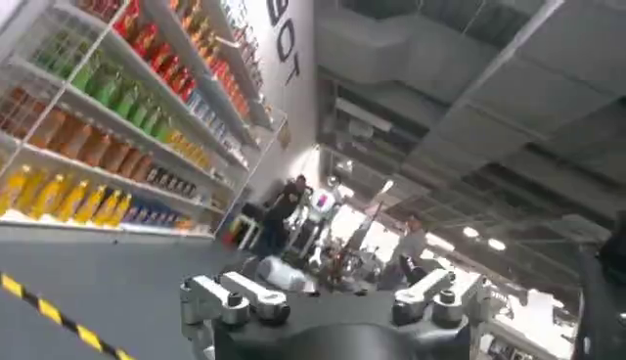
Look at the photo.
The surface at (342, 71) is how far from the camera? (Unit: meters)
Approx. 4.94 m
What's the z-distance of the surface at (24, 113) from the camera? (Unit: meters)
Approx. 1.35 m
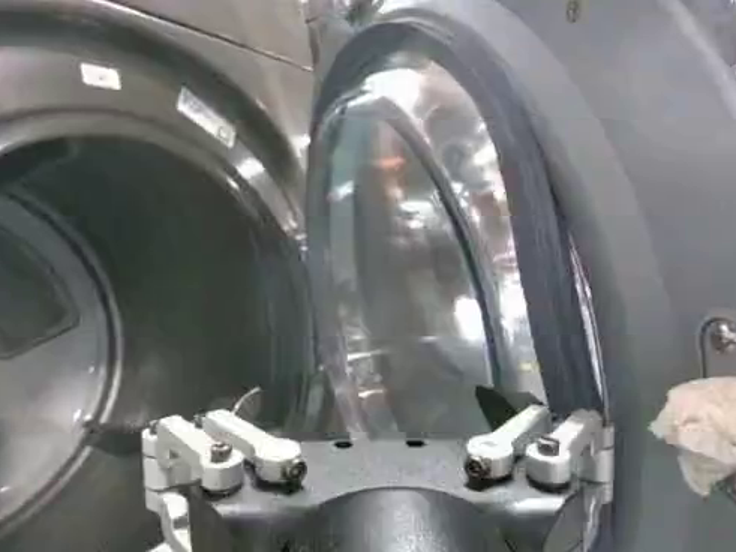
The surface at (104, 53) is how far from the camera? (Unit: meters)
Approx. 0.42 m
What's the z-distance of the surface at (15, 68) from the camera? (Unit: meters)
Approx. 0.37 m
